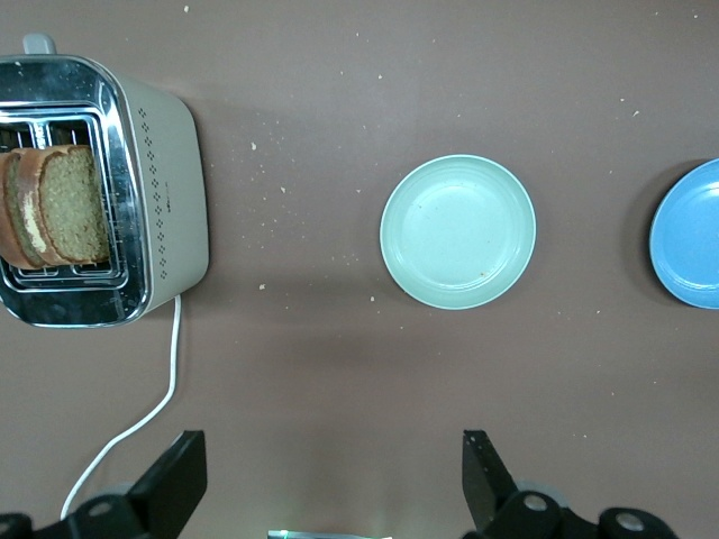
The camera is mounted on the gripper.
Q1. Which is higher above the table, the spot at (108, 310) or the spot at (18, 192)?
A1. The spot at (18, 192)

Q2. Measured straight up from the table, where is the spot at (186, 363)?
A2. 0mm

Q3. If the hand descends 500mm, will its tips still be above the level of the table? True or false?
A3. False

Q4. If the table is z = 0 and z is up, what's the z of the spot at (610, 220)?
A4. 0mm

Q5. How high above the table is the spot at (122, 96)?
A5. 171mm

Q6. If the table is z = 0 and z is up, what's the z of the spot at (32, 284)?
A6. 181mm

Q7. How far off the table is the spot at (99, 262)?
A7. 177mm

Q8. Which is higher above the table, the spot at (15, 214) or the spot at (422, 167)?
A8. The spot at (15, 214)

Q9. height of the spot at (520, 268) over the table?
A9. 18mm

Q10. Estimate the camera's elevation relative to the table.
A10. 576mm

